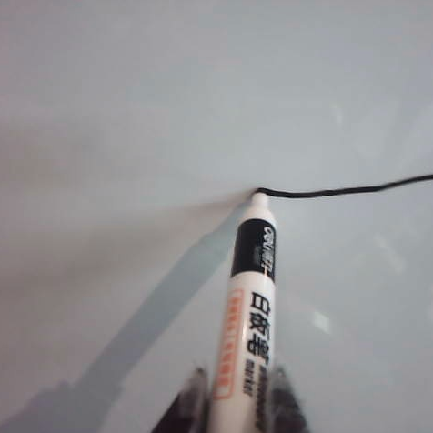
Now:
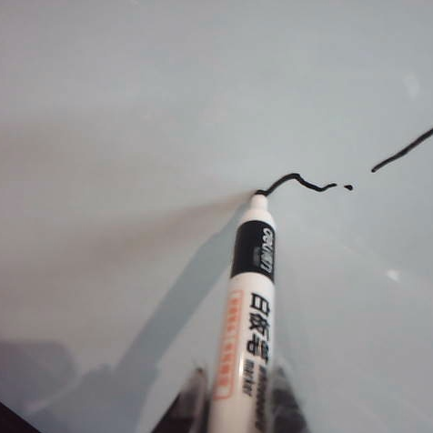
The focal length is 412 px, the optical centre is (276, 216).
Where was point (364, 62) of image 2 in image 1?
[167, 140]
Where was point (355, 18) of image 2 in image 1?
[157, 102]
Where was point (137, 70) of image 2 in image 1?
out of view
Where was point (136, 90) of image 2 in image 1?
out of view
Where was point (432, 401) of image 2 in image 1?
out of view
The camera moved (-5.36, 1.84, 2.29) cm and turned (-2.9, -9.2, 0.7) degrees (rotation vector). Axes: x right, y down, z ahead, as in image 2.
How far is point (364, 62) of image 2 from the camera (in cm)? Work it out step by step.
Same point in image 1: (167, 140)
Lens distortion: small
With the camera's turn undone = (167, 140) rotated by (2.9, 9.2, -0.7) degrees = (234, 122)
Parallax in x = 234 − 364 = -130 px
Pixels from centre = 234 − 276 = -42 px
Depth = (focal length × move right − pixels from centre × move ahead) ÷ parallax = (412 × (-5.36) − (-42) × 2.29) ÷ (-130) = (-2208.32 − (-96.18)) ÷ (-130) = -2112.14 ÷ (-130) = 16.2 cm
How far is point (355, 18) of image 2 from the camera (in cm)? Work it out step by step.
Same point in image 1: (157, 102)
Lens distortion: small
With the camera's turn undone = (157, 102) rotated by (2.9, 9.2, -0.7) degrees = (223, 84)
Parallax in x = 223 − 355 = -132 px
Pixels from centre = 223 − 276 = -53 px
Depth = (focal length × move right − pixels from centre × move ahead) ÷ parallax = (412 × (-5.36) − (-53) × 2.29) ÷ (-132) = (-2208.32 − (-121.37)) ÷ (-132) = -2086.95 ÷ (-132) = 15.8 cm
